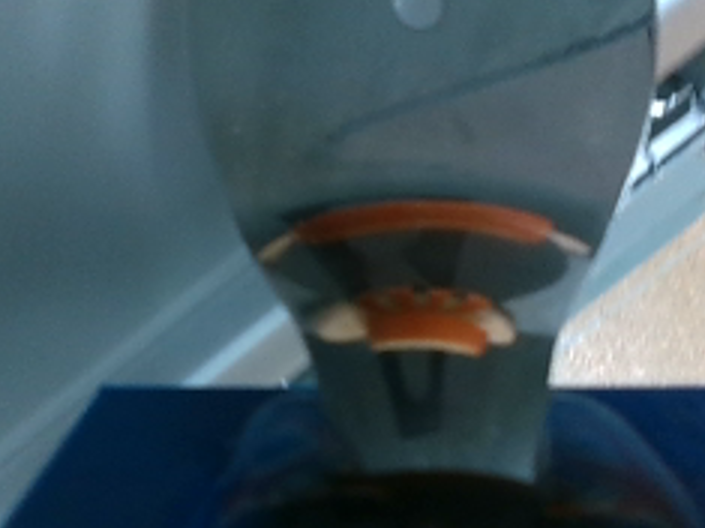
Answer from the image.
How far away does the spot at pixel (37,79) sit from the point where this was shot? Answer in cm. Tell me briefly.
12.0 centimetres or so.

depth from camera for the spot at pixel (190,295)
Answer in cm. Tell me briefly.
12.1 centimetres, roughly.

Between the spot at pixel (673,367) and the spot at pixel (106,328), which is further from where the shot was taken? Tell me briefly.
The spot at pixel (673,367) is more distant.

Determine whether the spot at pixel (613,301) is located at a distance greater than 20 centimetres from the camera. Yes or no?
yes

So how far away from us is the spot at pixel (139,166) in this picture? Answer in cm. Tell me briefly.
Depth: 12.1 centimetres.

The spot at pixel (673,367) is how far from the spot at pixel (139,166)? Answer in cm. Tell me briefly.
The distance is about 29.6 centimetres.

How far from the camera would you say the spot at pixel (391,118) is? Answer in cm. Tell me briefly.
8.8 centimetres, roughly.

